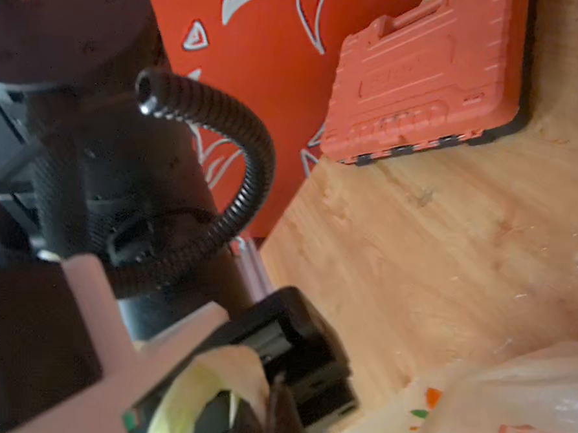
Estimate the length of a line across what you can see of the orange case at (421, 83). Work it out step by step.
True size ≈ 27.1 cm
Endpoints: (324, 130), (531, 32)
Size in pixels = √((531 - 324)² + (130 - 32)²) = 229 px
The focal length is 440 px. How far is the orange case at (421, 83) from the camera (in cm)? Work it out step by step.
Distance = focal length · true size / size in pixels = 440 · 27.1 / 229 = 52.1 cm
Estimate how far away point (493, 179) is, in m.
0.445
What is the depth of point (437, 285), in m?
0.451
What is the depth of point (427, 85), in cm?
49.3
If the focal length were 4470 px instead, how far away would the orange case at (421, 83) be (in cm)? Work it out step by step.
Distance = focal length · true size / size in pixels = 4470 · 27.1 / 229 = 529.0 cm
